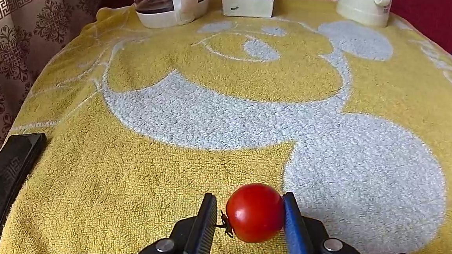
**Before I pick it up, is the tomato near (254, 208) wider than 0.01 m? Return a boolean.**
True

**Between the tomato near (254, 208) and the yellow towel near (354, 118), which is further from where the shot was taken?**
yellow towel

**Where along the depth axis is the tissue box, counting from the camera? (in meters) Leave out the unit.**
0.386

